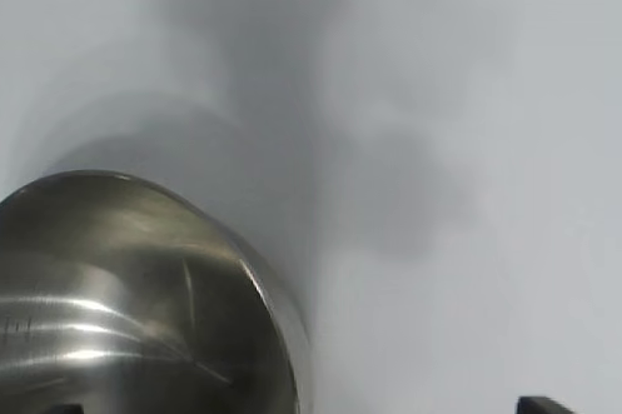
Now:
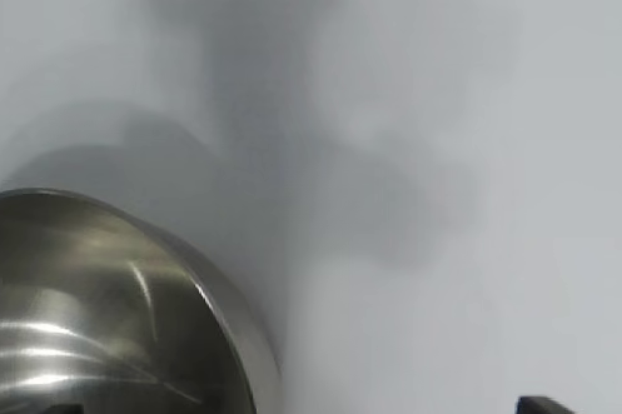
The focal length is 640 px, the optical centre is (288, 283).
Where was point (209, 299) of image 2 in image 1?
[252, 273]
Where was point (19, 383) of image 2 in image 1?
[60, 357]
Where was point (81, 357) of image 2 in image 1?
[119, 334]
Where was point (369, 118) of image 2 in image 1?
[405, 110]
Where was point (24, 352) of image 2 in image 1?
[66, 327]
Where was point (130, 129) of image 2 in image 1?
[173, 118]
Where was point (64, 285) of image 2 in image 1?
[107, 265]
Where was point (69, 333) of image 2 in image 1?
[109, 310]
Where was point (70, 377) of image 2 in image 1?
[108, 353]
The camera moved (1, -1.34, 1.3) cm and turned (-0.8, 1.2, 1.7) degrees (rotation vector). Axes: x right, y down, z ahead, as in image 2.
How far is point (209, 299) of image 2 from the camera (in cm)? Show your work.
In image 1: (252, 273)
Lens distortion: small
Without the rotation = (252, 273) rotated by (0.8, -1.2, -1.7) degrees = (238, 265)
Shift in y = 265 - 299 = -34 px
Pixels from centre = 265 - 283 = -18 px
Depth = (focal length * move down - pixels from centre * move ahead) / shift = (640 * (-1.34) - (-18) * 1.3) / (-34) = (-857.6 - (-23.4)) / (-34) = -834.2 / (-34) = 24.5 cm
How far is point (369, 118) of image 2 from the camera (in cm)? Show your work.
In image 1: (405, 110)
Lens distortion: small
Without the rotation = (405, 110) rotated by (0.8, -1.2, -1.7) degrees = (386, 98)
Shift in y = 98 - 118 = -20 px
Pixels from centre = 98 - 283 = -185 px
Depth = (focal length * move down - pixels from centre * move ahead) / shift = (640 * (-1.34) - (-185) * 1.3) / (-20) = (-857.6 - (-240.5)) / (-20) = -617.1 / (-20) = 30.9 cm
